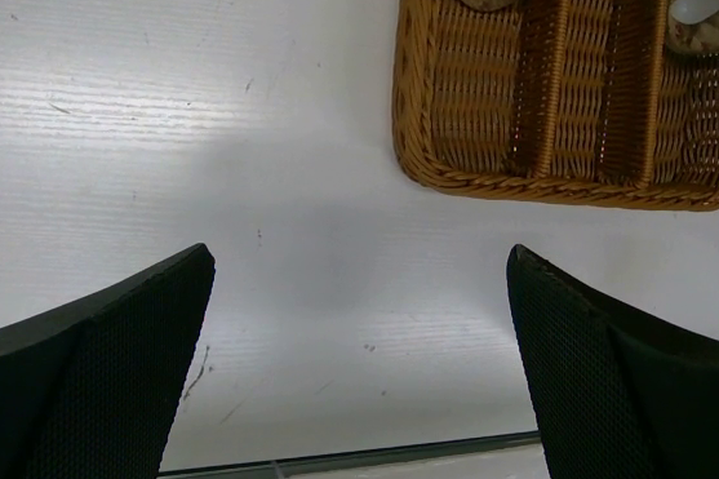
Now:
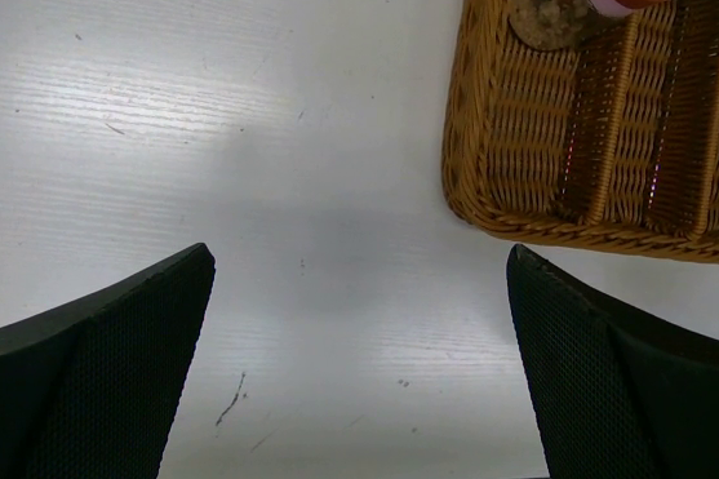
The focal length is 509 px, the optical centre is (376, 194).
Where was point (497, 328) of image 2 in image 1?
[459, 289]
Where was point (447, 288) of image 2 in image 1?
[406, 251]
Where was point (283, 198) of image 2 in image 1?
[235, 169]
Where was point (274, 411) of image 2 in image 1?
[241, 381]
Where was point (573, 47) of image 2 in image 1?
[516, 6]
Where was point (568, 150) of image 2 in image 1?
[517, 109]
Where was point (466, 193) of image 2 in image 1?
[412, 151]
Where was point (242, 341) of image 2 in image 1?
hidden
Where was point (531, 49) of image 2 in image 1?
[473, 11]
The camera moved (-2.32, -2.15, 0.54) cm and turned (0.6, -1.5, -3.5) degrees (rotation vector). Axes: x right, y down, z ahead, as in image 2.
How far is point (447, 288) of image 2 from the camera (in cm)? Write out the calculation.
Same point in image 1: (406, 251)
Lens distortion: small
With the camera's turn undone = (406, 251) rotated by (-0.6, 1.5, 3.5) degrees = (416, 259)
Disparity in x = 416 - 447 = -31 px
Pixels from centre = 416 - 376 = 40 px
Depth = (focal length × move right - pixels from centre × move ahead) / disparity = (509 × (-2.32) - 40 × 0.54) / (-31) = (-1180.88 - 21.6) / (-31) = -1202.48 / (-31) = 38.8 cm
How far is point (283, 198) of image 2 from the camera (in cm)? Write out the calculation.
Same point in image 1: (235, 169)
Lens distortion: small
With the camera's turn undone = (235, 169) rotated by (-0.6, 1.5, 3.5) degrees = (251, 166)
Disparity in x = 251 - 283 = -32 px
Pixels from centre = 251 - 376 = -125 px
Depth = (focal length × move right - pixels from centre × move ahead) / disparity = (509 × (-2.32) - (-125) × 0.54) / (-32) = (-1180.88 - (-67.5)) / (-32) = -1113.38 / (-32) = 34.8 cm
